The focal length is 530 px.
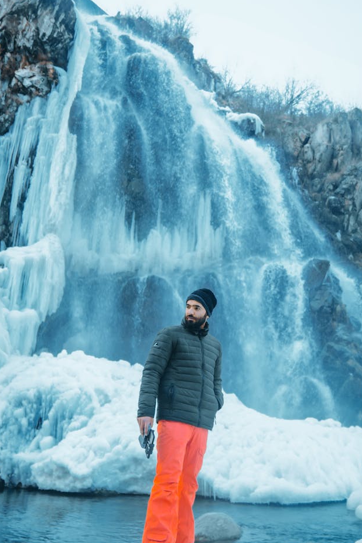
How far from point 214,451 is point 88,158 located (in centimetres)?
958

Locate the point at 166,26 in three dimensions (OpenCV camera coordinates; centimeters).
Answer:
(-81, -1390, 2965)

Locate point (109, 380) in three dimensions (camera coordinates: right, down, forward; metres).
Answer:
(-1.11, 1.70, 8.34)

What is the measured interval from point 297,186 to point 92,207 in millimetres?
7671

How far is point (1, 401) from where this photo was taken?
7.82 meters

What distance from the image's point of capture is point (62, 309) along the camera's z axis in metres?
12.9

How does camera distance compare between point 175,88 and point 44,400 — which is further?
point 175,88

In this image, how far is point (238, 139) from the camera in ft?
57.4

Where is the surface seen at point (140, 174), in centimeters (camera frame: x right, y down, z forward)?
(-118, -282, 1525)

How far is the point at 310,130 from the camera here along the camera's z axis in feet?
64.4

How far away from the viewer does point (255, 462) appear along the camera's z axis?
23.3ft

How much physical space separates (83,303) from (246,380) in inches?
177

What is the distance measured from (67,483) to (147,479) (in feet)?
3.36

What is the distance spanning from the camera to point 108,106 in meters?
15.3

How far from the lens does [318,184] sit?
1864 cm

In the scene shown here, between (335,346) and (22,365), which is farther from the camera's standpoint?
(335,346)

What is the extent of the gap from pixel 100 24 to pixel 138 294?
9813 millimetres

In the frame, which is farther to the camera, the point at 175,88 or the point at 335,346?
the point at 175,88

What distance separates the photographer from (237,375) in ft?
43.0

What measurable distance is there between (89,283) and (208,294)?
10.5 meters

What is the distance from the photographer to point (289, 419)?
1233 cm

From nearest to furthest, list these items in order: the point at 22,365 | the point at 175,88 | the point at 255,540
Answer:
the point at 255,540
the point at 22,365
the point at 175,88

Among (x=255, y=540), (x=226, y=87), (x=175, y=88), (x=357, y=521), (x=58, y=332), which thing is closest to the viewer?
(x=255, y=540)
